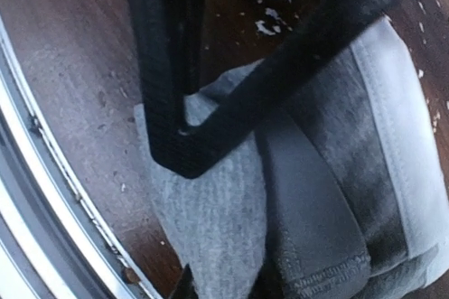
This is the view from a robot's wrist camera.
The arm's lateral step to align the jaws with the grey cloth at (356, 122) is 4.4 centimeters to the right.
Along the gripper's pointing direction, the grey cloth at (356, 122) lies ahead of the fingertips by 2.2 centimeters.
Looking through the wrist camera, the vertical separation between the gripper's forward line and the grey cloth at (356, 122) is 4.6 centimeters up.
